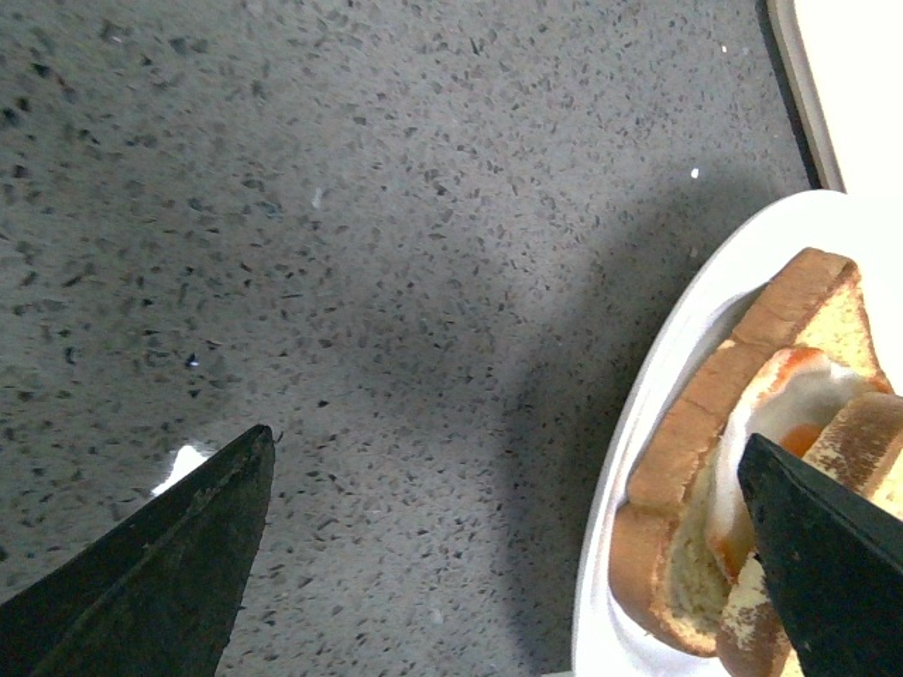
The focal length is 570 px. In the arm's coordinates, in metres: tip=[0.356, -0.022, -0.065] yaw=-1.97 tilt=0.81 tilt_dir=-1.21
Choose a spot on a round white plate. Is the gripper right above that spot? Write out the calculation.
Round white plate: pixel (857, 229)
Going straight down, the gripper lands at: (385, 421)
Error right in the picture ≈ 0.168 m
Error up in the picture ≈ 0.064 m
Picture right, in the arm's axes = (cos(yaw), sin(yaw)) = (cos(-1.97), sin(-1.97)) = (-0.389, -0.921)
Picture up, in the arm's axes = (-sin(yaw), cos(yaw)) = (0.921, -0.389)
Move = error right * picture right + error up * picture up = 0.168 * (-0.389, -0.921) + 0.064 * (0.921, -0.389) = (-0.006, -0.180) m
Goal = tip + move = (0.356, -0.022) + (-0.006, -0.180) = (0.350, -0.202) m
Length of the move = sqrt((-0.006)^2 + (-0.180)^2) = 0.180 m
Lined up (within 0.02 m)? 0.180 >= 0.02, so no
